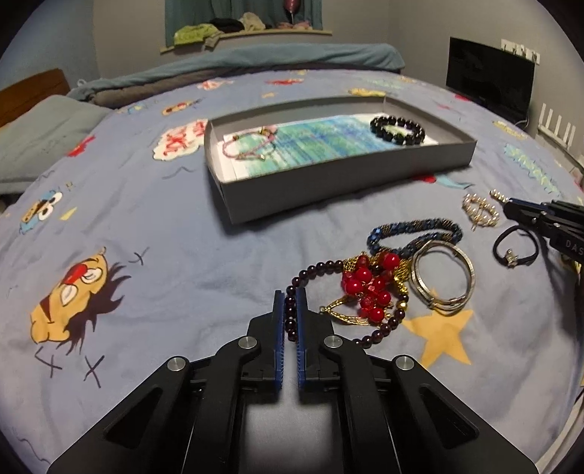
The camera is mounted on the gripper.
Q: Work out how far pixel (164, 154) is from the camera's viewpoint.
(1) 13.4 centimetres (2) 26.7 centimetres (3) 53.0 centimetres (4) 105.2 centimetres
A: (2) 26.7 centimetres
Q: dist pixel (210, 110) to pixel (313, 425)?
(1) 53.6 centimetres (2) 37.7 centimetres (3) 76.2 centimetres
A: (1) 53.6 centimetres
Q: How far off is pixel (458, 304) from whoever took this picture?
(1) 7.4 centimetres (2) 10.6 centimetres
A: (2) 10.6 centimetres
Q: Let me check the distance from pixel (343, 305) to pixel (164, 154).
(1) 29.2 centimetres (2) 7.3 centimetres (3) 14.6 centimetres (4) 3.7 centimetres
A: (1) 29.2 centimetres
